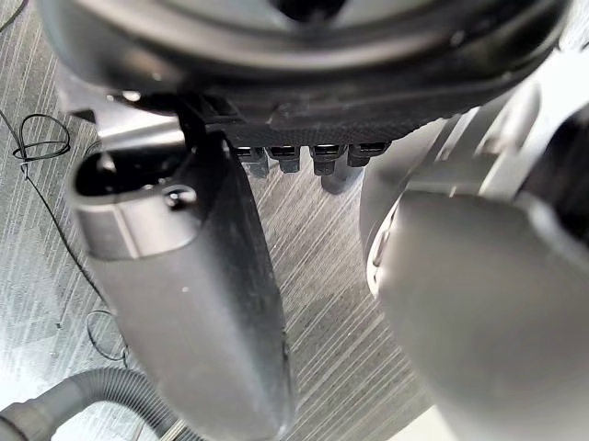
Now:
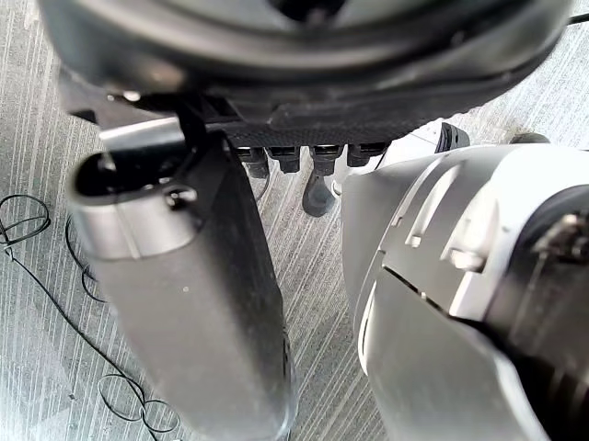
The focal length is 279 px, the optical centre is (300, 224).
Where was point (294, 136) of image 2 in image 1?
on the gripper
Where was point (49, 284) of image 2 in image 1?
[57, 211]
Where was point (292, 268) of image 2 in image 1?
[297, 242]
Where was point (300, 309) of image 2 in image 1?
[296, 283]
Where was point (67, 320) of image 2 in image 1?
[68, 249]
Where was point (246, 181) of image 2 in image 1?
on the gripper
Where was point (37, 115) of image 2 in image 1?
hidden
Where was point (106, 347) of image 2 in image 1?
[101, 284]
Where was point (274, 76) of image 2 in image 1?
on the gripper
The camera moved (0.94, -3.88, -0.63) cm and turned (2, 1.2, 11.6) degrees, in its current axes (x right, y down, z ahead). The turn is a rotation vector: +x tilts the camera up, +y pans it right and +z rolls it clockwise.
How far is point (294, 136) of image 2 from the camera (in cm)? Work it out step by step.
Match in image 1: it moves with the camera, so can't triangulate
Depth by eye ≈ 8.6 cm
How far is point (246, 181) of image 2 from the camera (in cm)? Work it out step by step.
Match in image 1: it moves with the camera, so can't triangulate
Depth by eye ≈ 7.2 cm
